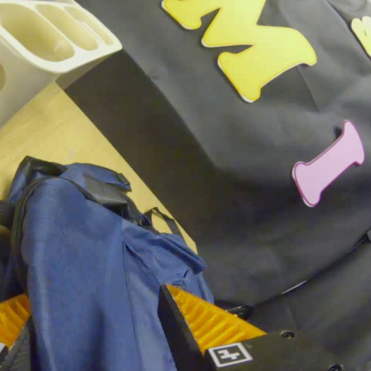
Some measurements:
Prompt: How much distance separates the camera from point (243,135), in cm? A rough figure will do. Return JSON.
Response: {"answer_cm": 60}

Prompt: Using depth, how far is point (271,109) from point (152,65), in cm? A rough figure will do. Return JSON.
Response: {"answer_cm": 31}

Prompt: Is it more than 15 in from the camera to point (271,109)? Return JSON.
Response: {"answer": true}

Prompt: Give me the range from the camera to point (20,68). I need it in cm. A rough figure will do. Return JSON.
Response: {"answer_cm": 12}

